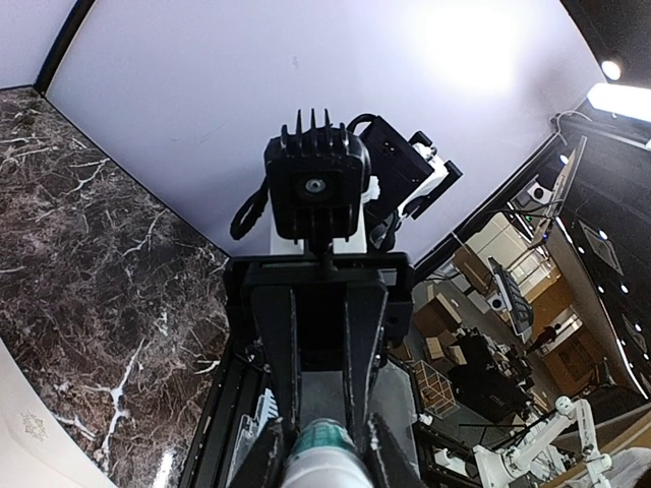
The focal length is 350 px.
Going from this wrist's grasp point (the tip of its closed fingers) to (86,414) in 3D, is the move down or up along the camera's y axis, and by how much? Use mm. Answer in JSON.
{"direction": "down", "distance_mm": 133}

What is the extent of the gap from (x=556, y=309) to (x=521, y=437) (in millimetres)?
3452

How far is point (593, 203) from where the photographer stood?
12.015ft

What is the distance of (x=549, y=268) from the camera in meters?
4.917

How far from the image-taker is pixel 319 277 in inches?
6.76

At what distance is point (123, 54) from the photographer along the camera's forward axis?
61.5 centimetres

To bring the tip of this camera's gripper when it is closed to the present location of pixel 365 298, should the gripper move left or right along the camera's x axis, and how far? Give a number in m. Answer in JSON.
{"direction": "right", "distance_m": 0.020}

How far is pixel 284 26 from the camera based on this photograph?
23.32 inches

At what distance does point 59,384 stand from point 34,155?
425 mm

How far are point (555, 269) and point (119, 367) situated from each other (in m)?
6.217

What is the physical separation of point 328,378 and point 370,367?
0.566 m

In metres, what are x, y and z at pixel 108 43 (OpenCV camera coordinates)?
(-0.474, -0.460, 0.603)

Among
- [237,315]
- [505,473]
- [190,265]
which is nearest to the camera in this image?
[237,315]

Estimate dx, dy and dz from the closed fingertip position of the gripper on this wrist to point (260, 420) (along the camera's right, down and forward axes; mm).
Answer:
(-87, 209, 383)

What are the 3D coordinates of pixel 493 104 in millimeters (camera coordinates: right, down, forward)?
(370, -295, 627)

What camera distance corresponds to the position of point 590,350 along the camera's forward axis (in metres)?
4.576

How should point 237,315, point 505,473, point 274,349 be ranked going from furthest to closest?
point 505,473 > point 237,315 > point 274,349

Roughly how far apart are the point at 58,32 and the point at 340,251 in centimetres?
87.3

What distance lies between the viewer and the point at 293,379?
13.4cm

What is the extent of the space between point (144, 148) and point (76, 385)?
1.833 ft

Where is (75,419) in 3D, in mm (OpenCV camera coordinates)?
(-260, 188, 282)

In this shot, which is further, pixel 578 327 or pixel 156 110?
pixel 578 327

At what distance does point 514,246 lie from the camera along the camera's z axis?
4.709 metres

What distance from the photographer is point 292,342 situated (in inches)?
5.75

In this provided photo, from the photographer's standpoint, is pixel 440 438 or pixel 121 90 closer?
pixel 121 90

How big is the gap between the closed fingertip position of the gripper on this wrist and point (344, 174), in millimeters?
92

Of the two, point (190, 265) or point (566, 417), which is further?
point (566, 417)
